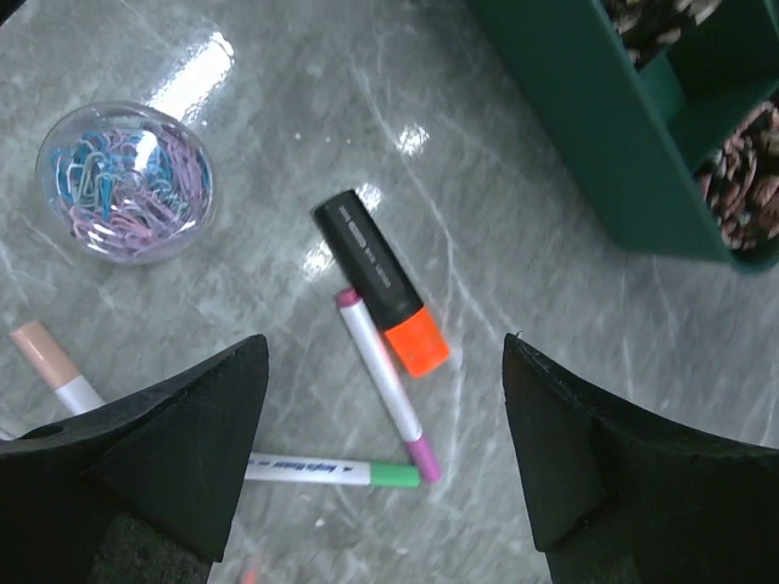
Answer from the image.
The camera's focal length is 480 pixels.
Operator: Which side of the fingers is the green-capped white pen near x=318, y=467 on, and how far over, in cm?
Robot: 3.8 left
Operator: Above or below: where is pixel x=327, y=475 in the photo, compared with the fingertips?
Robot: below
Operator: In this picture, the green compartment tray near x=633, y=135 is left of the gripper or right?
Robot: right
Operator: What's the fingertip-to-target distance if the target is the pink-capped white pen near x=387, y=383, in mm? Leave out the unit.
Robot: 118
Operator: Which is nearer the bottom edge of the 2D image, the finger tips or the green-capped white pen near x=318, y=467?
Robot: the green-capped white pen near x=318, y=467
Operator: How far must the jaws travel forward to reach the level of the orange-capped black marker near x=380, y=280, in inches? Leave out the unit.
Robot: 3.2
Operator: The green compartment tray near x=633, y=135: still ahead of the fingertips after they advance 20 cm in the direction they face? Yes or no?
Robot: no
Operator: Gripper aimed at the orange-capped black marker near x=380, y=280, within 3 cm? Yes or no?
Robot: no
